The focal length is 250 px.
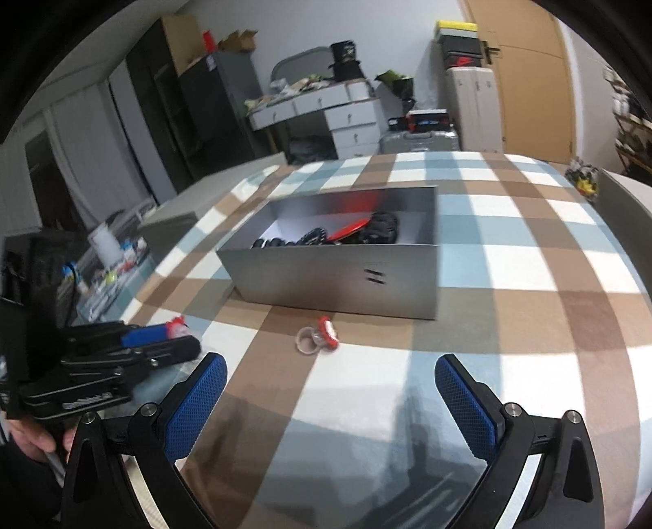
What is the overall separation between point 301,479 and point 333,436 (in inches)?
1.33

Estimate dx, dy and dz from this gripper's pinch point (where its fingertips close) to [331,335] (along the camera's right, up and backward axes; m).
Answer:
(-0.002, 0.000, -0.040)

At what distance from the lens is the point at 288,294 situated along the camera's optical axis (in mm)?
209

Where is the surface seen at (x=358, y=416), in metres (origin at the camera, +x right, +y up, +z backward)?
(0.015, -0.079, -0.134)

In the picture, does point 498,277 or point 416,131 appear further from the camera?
point 416,131

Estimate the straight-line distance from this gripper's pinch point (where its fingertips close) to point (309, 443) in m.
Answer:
0.060

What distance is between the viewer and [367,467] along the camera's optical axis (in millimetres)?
108

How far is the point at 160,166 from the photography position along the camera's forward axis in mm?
2156

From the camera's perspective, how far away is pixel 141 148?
200.7 cm

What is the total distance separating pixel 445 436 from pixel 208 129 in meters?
2.416

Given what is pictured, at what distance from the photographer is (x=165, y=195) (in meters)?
2.450

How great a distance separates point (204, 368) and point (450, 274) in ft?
0.638

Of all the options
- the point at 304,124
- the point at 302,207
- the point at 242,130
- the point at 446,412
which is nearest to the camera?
the point at 446,412

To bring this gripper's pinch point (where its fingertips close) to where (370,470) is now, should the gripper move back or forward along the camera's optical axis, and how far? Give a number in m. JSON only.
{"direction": "back", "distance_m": 0.023}

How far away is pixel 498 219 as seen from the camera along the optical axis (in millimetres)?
241

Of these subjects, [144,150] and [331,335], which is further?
[144,150]

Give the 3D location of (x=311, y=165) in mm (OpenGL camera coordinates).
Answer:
(-54, 308, -606)

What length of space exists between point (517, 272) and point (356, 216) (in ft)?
0.537

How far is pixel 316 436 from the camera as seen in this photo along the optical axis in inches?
5.10

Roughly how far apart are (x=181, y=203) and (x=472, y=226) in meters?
0.673

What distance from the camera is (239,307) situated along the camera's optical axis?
240 millimetres

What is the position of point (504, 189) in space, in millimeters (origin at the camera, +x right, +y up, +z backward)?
(255, 140, -292)

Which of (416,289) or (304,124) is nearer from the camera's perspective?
(416,289)

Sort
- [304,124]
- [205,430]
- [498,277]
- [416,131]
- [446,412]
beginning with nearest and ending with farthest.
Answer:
1. [446,412]
2. [205,430]
3. [498,277]
4. [416,131]
5. [304,124]

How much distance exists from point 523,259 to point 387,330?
15.0cm

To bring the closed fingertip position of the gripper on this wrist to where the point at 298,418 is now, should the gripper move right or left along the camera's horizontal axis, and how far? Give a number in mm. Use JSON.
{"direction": "left", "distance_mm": 22}

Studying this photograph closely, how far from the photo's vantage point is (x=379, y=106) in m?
1.506
